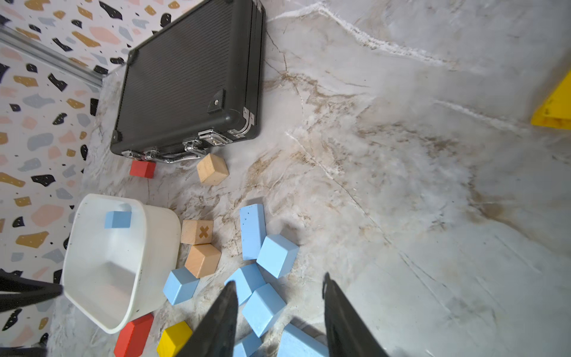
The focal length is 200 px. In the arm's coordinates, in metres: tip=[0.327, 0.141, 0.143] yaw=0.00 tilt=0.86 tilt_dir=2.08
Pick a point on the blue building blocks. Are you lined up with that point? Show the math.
Blue building blocks: pixel (276, 254)
Where the gripper would land, going straight down: (345, 261)
Gap right in the picture ≈ -0.063 m
Gap up in the picture ≈ 0.005 m
Picture right, in the arm's axes = (cos(yaw), sin(yaw)) = (cos(0.00), sin(0.00)) = (1.000, 0.000)
Picture up, in the arm's axes = (-sin(yaw), cos(yaw)) = (0.000, 1.000)
Move = gap right × picture right + gap up × picture up = -0.063 × (1.000, 0.000) + 0.005 × (0.000, 1.000) = (-0.063, 0.005) m
Target = tip + move = (0.327, 0.141) + (-0.063, 0.005) = (0.264, 0.146) m
Distance to move = √((-0.063)² + 0.005²) = 0.063 m
Lined up (within 0.02 m)? 0.063 ≥ 0.02, so no
